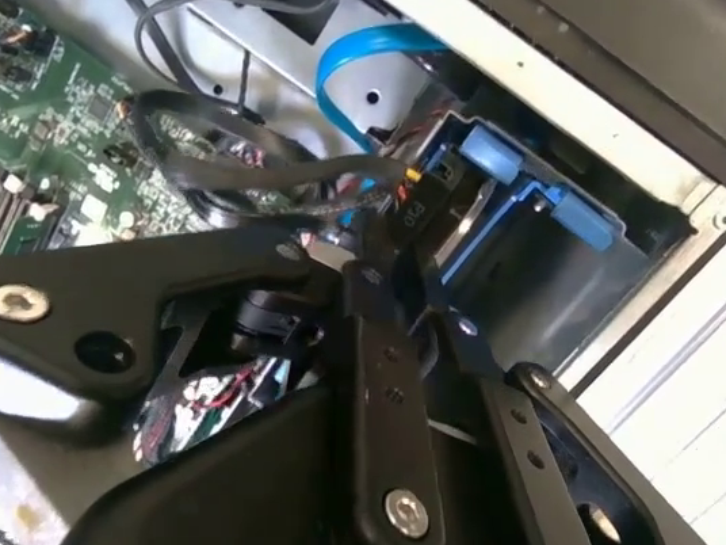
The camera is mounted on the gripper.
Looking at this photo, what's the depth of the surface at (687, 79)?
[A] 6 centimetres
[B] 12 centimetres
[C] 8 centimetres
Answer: B
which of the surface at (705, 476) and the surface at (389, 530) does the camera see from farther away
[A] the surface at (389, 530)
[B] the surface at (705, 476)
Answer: B
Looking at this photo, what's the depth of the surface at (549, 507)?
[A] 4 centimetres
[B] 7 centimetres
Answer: B
